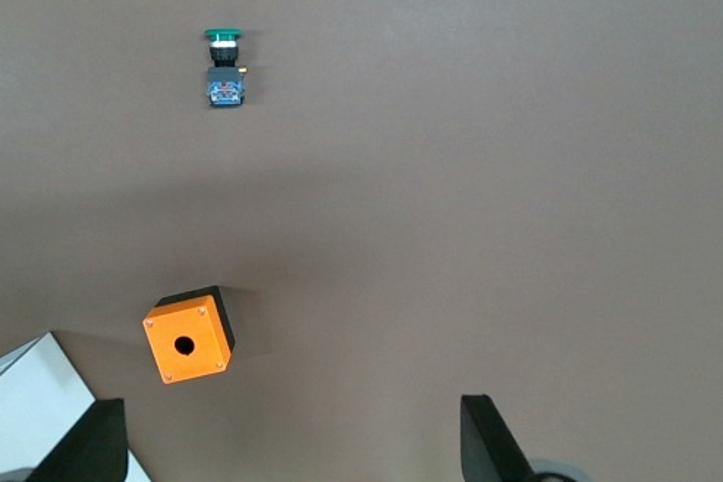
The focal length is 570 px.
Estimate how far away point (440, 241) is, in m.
0.646
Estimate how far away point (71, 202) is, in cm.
64.3
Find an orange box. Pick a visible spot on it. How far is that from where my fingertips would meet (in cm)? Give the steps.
Where the fingertips would meet: pixel (294, 406), depth ≈ 16.4 cm
Orange box: pixel (189, 336), depth ≈ 60.6 cm
Ahead = object depth − fingertip depth = 60.6 − 16.4 = 44.2 cm
Right of the fingertips ≈ -14.1 cm
Down from the fingertips ≈ 8.6 cm
Distance = √(ahead² + right² + down²) = √(44.2² + (-14.1)² + 8.6²) = 47.2 cm
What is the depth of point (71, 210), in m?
0.644
